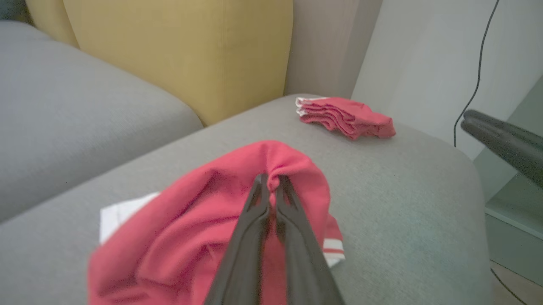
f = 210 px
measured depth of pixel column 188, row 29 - 498 mm.
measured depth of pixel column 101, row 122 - 444 mm.
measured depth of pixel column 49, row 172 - 346 mm.
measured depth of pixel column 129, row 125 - 460 mm.
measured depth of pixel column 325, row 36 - 625 mm.
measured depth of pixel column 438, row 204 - 299 mm.
